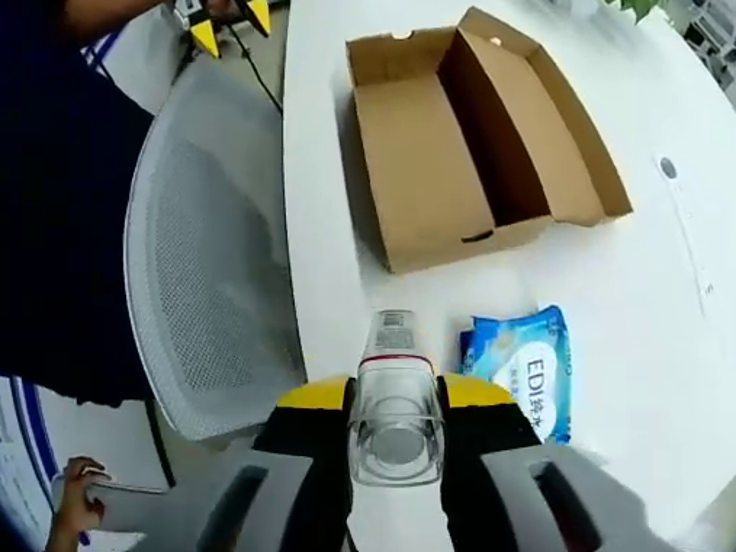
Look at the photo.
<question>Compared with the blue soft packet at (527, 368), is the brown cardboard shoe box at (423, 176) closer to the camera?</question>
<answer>no</answer>
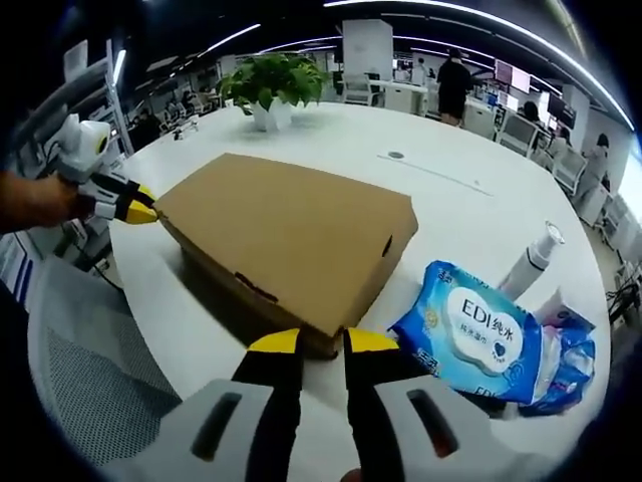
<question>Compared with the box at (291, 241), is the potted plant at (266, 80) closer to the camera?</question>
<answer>no</answer>
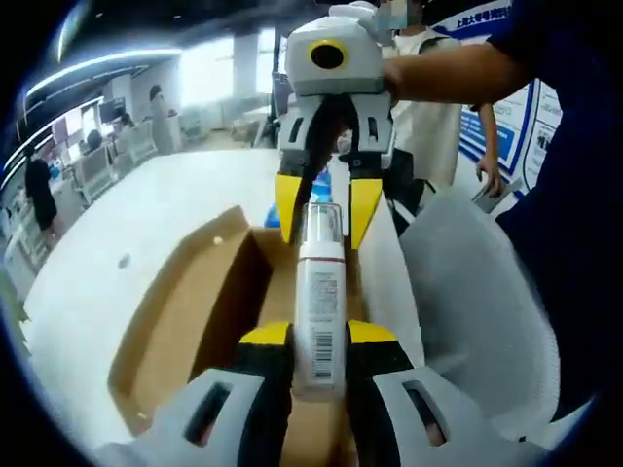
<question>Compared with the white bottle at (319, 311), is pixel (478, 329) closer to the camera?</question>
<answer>no</answer>
